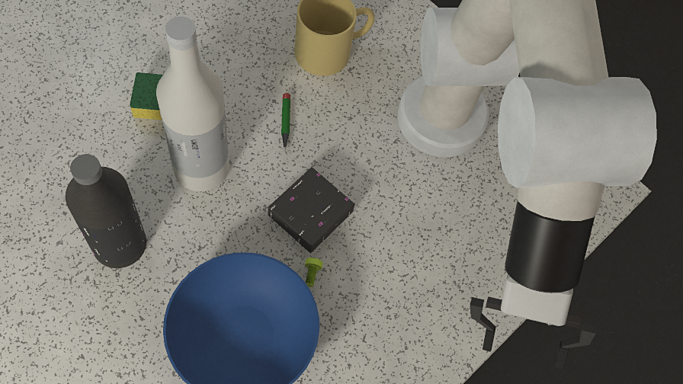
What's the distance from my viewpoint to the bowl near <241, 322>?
94.2 cm
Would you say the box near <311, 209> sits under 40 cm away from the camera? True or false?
false
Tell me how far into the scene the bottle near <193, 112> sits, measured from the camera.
84.7 cm
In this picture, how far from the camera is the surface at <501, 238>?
103.2 cm
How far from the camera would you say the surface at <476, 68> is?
91.3 cm
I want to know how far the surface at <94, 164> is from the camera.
78.8 cm
